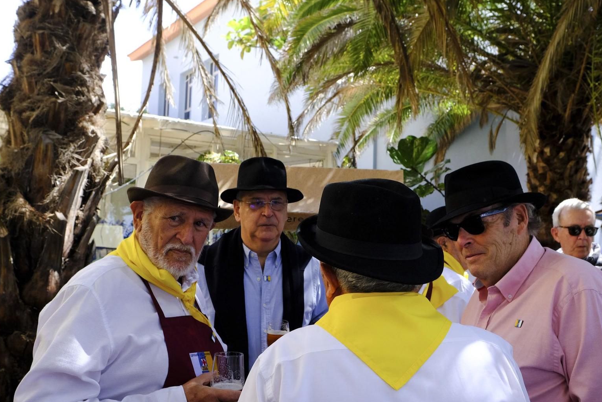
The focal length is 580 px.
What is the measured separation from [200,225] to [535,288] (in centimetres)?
161

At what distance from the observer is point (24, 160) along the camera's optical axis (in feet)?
12.7

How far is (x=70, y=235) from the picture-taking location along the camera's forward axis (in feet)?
13.2

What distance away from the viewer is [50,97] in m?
4.01

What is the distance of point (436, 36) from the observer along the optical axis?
23.7ft

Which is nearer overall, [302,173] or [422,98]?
[302,173]

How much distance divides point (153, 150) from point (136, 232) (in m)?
9.90

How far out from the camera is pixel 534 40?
9818 millimetres

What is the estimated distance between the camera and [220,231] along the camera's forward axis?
782 cm

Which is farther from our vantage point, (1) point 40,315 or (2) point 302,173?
(2) point 302,173

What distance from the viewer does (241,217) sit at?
3.98 m

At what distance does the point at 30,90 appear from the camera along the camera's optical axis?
13.3ft

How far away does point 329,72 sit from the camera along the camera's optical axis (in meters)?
12.0

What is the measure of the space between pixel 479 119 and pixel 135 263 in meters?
12.9

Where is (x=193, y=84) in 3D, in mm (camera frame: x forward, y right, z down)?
(8273, -1522, -1656)

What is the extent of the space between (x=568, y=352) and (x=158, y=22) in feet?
14.5

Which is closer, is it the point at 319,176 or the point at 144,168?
the point at 319,176

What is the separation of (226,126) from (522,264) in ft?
27.8

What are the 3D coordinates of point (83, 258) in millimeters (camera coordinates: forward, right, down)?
(4120, -1553, 412)

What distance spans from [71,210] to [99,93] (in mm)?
903

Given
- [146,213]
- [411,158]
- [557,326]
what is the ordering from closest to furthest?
[557,326], [146,213], [411,158]

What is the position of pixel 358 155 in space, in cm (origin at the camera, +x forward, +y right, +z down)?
(1648, 165, -128)

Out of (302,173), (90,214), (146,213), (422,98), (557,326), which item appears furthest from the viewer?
(422,98)
